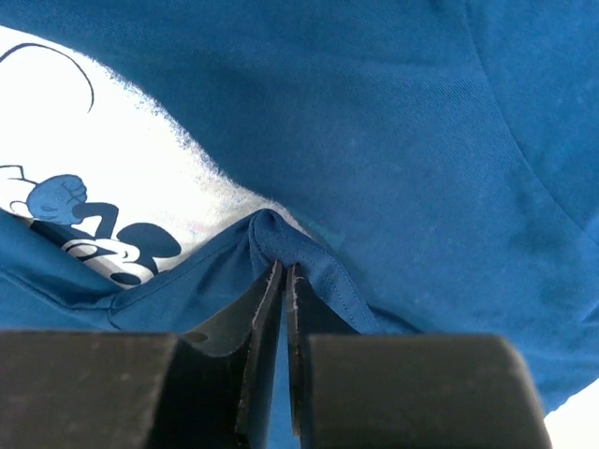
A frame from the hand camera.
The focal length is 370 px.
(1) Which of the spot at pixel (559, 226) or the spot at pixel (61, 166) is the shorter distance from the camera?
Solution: spot at pixel (61, 166)
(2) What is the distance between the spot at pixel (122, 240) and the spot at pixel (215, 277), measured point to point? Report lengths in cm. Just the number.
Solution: 4.4
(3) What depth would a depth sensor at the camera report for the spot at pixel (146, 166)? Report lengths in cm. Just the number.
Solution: 14.6
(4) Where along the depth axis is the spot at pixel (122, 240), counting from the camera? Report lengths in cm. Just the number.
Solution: 16.0
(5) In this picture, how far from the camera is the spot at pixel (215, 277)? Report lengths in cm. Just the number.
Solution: 16.3
